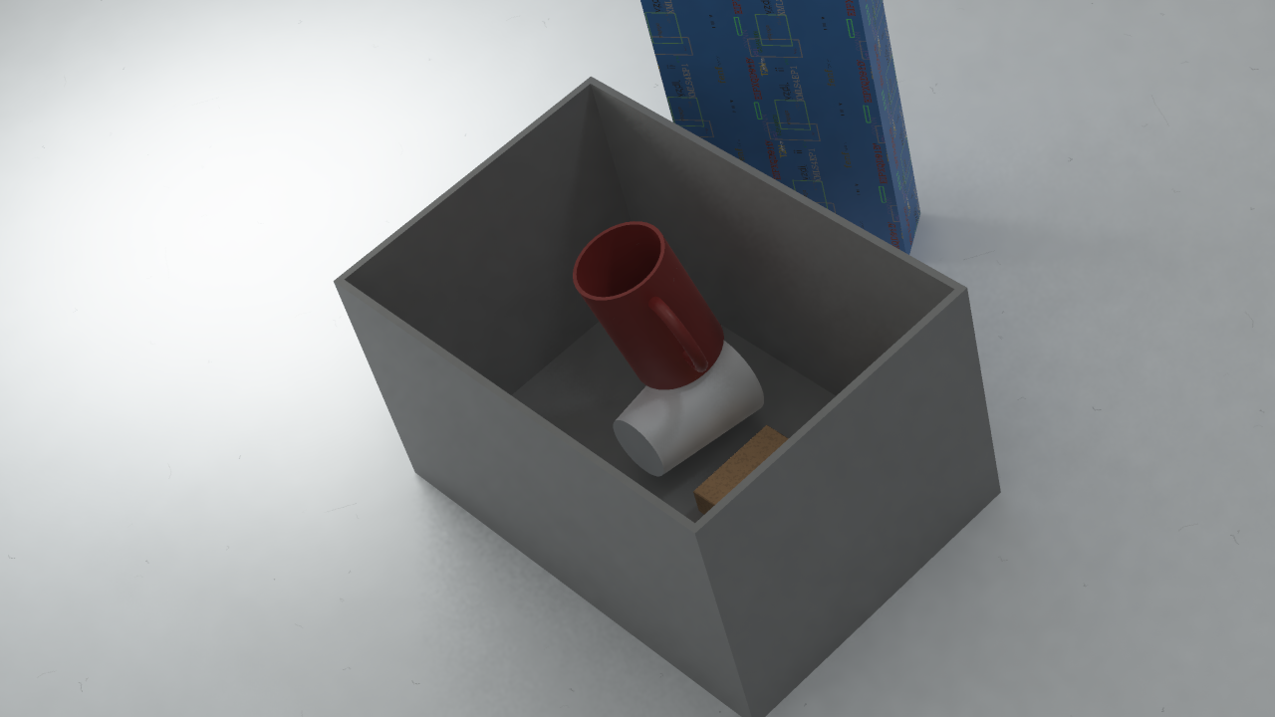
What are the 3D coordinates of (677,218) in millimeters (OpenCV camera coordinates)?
(31, -108, 1956)

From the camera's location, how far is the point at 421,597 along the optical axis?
1903mm

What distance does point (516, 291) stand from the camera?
6.451ft

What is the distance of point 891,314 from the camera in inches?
70.53

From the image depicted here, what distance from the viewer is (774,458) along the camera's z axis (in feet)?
5.356

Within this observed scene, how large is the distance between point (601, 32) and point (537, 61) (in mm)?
64

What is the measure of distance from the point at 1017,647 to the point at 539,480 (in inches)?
13.87

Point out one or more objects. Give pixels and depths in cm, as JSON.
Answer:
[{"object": "mug", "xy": [649, 312], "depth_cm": 182.3}]

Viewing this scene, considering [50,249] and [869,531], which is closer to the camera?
[869,531]

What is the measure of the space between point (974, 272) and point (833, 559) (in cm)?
36.7

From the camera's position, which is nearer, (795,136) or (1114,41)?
(795,136)

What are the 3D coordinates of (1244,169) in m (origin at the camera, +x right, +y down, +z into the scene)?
(0.484, -0.150, 2.022)

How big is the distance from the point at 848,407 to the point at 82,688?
648mm

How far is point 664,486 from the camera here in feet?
6.308

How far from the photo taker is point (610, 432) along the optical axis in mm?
1971

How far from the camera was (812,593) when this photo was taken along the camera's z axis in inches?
68.36

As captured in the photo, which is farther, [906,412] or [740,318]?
[740,318]

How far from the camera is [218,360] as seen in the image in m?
2.119
